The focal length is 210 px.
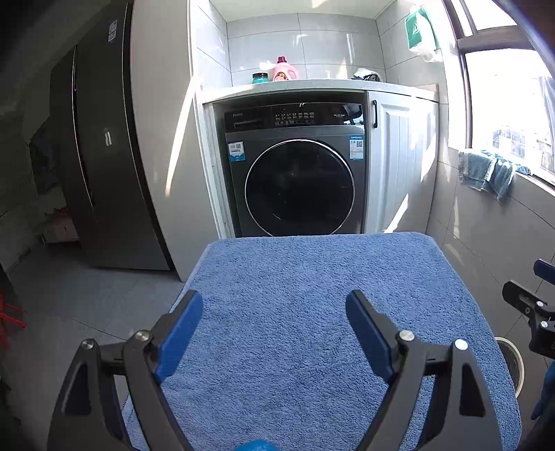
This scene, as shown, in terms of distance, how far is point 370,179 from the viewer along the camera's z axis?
0.892 m

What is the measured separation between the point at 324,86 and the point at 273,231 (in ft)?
2.296

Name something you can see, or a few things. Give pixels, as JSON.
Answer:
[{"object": "bin", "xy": [510, 361]}]

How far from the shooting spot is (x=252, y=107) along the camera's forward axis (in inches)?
30.42

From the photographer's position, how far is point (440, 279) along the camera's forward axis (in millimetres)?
330

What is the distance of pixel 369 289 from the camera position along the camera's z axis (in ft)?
1.157

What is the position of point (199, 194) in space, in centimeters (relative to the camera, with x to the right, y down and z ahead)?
(-32.5, -17.1, 88.4)

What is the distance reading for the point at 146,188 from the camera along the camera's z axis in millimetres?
930

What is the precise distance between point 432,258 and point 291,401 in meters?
0.416

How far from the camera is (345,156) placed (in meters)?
0.821

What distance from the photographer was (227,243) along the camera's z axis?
0.545 m

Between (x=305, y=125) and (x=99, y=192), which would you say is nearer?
(x=305, y=125)

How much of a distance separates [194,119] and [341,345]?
0.872m

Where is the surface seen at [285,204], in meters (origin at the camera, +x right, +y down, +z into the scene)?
(0.048, -0.131, 0.934)

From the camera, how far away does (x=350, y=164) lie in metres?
0.840

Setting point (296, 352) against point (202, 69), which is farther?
point (202, 69)

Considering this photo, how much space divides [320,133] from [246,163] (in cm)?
33.8

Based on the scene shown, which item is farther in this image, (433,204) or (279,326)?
(433,204)
